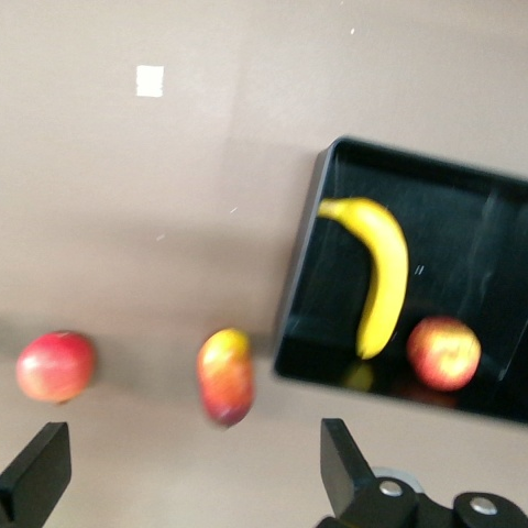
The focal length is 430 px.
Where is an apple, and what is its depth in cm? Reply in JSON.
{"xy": [442, 345], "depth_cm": 45.8}
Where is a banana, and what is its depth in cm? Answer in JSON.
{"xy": [364, 217], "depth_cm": 44.1}
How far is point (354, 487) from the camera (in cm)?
11.2
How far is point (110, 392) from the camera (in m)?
0.543
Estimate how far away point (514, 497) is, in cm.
57.8
